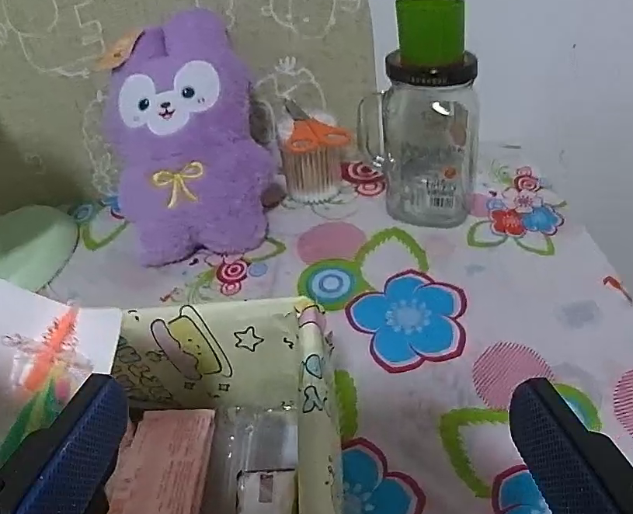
<question>What's the distance between the purple plush rabbit @ 182,151 and the box @ 318,461 in cm?</question>
<answer>It comes to 28.5 cm.</answer>
<question>What's the distance between the pink packet @ 159,492 and the point at 203,317 in cm?</question>
<answer>It comes to 8.4 cm.</answer>
<question>What's the distance between the point at 453,2 and the point at 255,113 in cm?</question>
<answer>It comes to 21.6 cm.</answer>
